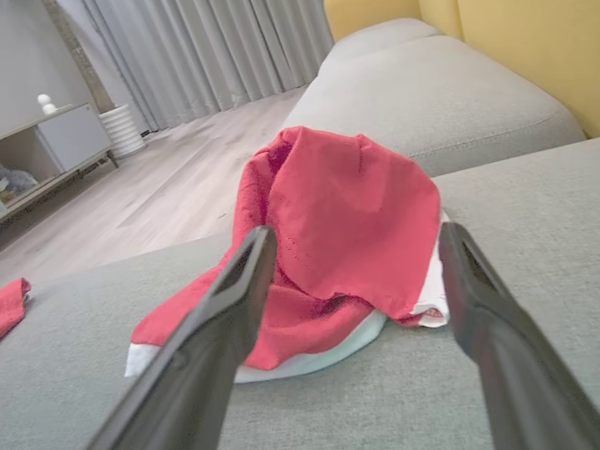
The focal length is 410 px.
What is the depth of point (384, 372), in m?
0.215
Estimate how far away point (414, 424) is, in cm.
18.7
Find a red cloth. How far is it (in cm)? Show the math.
Pixel: (345, 198)
Edge pixels: (267, 368), (316, 130)
Size in pixels = √((316 - 267)² + (368 - 130)²) = 243 px
True size ≈ 14.5 cm
Distance = focal length · true size / size in pixels = 410 · 14.5 / 243 = 24.5 cm
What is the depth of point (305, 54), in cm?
359.0
